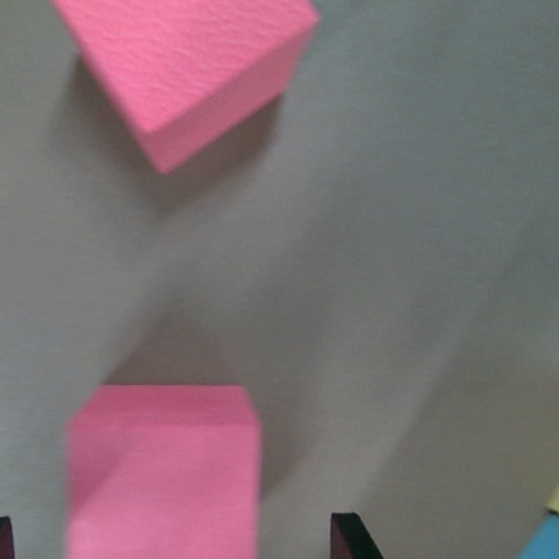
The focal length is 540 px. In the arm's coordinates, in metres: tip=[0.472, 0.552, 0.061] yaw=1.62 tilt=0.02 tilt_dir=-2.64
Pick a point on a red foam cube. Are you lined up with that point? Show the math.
Red foam cube: pixel (164, 494)
Going straight down, the gripper lands at: (172, 522)
Error right in the picture: about -0.002 m
Error up in the picture: about 0.009 m
Picture right, in the arm's axes = (cos(yaw), sin(yaw)) = (cos(1.62), sin(1.62)) = (-0.049, 0.999)
Picture up, in the arm's axes = (-sin(yaw), cos(yaw)) = (-0.999, -0.049)
Move = error right * picture right + error up * picture up = -0.002 * (-0.049, 0.999) + 0.009 * (-0.999, -0.049) = (-0.009, -0.002) m
New position = tip + move = (0.472, 0.552) + (-0.009, -0.002) = (0.463, 0.550) m
Distance to move = sqrt((-0.009)^2 + (-0.002)^2) = 0.009 m
Lined up (within 0.02 m)? 0.009 < 0.02, so yes
